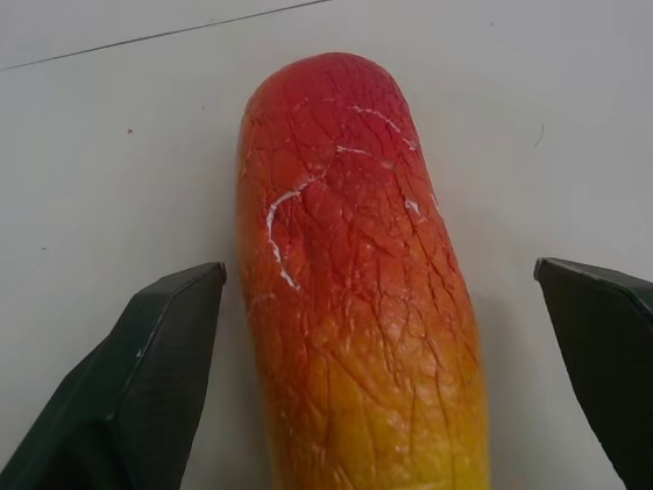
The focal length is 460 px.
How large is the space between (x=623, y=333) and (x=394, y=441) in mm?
40

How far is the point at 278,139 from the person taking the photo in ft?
0.298

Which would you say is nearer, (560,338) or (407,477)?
(407,477)

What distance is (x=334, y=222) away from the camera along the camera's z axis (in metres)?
0.079

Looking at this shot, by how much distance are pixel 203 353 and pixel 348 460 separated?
3.0cm

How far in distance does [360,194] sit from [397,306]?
2.2 cm

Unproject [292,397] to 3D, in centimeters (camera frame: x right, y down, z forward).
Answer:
(-0.5, 2.4, 7.1)

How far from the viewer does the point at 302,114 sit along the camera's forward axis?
93 millimetres

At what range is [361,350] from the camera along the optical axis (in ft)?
0.226

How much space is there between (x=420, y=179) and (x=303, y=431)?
5.1 centimetres

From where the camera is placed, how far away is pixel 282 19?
0.570 ft

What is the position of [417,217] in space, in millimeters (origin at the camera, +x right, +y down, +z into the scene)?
(16, -5, 83)

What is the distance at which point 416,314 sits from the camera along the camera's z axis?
0.072 m

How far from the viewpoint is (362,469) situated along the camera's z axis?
64 mm

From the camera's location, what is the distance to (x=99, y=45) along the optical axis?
0.176m

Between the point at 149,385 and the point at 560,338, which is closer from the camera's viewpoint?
the point at 149,385

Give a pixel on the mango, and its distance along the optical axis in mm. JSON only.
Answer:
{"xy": [359, 299], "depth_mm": 72}
